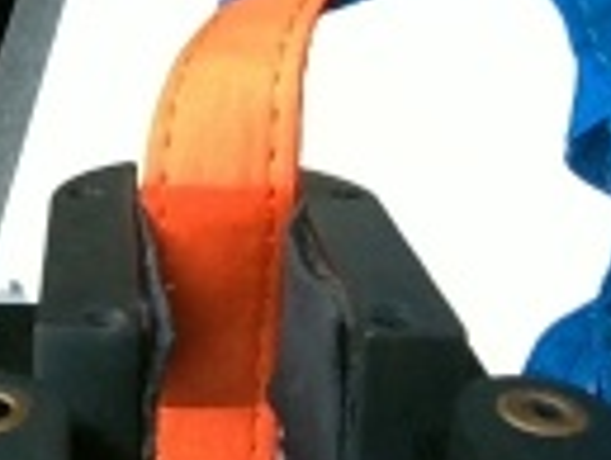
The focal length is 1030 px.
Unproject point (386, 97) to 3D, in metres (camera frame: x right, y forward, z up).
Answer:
(0.035, 0.489, 0.062)

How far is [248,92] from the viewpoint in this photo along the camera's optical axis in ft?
0.33

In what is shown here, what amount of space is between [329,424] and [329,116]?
0.43 m

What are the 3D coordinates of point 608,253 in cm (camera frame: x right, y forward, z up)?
(11.3, 42.3, -0.8)

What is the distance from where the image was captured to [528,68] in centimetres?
45.0

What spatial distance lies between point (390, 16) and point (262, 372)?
0.40 m

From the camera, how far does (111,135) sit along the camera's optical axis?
0.58m

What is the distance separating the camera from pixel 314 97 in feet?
1.68

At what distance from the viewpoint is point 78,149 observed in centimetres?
59.9

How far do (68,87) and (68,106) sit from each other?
1.2cm

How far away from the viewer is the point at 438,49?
1.560ft

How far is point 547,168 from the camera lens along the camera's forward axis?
1.449 feet

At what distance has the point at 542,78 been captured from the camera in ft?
1.46

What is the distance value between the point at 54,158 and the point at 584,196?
1.042 feet

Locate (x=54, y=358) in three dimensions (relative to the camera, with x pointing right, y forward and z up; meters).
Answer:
(-0.019, 0.075, -0.010)

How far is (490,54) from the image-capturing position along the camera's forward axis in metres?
0.46

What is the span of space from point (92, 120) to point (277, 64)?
1.674 feet
